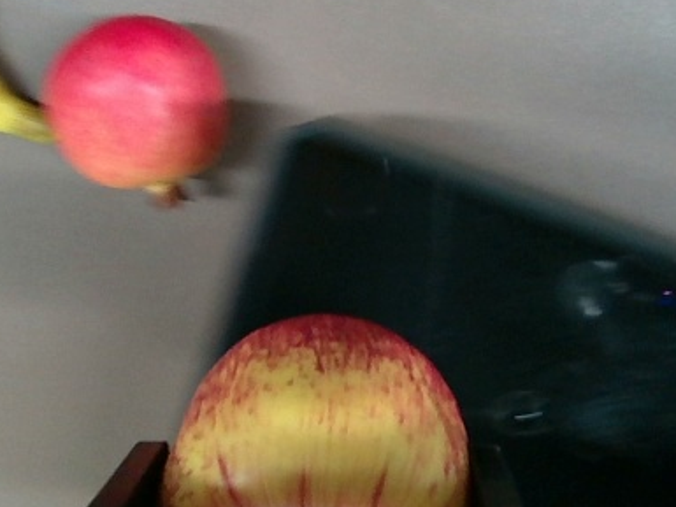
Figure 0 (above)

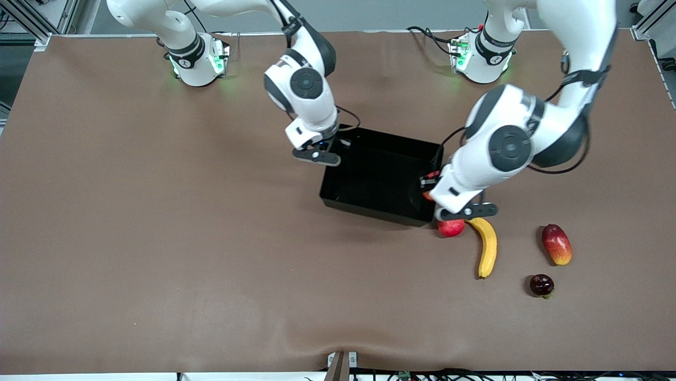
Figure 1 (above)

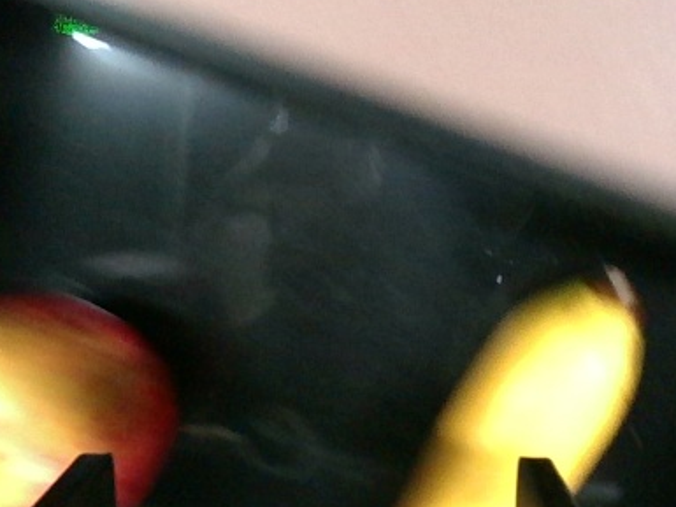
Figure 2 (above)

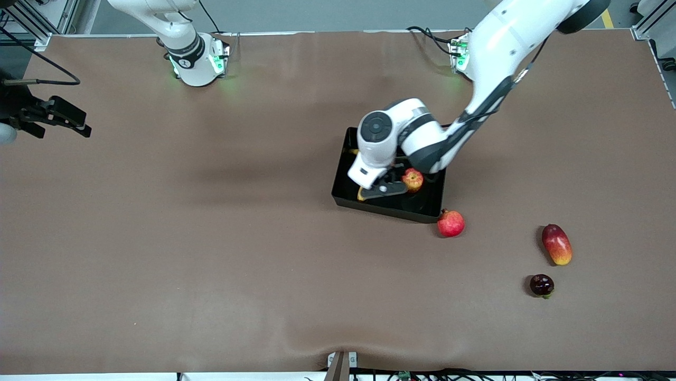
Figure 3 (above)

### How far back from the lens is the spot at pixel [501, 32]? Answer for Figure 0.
It's roughly 33.2 cm from the lens.

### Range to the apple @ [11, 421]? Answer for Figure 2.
Roughly 18.0 cm.

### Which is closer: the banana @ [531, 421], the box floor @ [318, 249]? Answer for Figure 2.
Closer: the banana

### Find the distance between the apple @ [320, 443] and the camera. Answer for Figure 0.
Close to 12.9 cm.

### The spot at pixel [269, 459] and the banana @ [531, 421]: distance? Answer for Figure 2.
Best guess: 10.2 cm.

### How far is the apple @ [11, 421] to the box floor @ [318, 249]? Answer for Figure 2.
Roughly 10.2 cm.

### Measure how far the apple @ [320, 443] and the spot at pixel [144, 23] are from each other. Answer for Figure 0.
About 22.1 cm.

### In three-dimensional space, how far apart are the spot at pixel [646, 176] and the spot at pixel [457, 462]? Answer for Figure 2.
I'd say 10.3 cm.

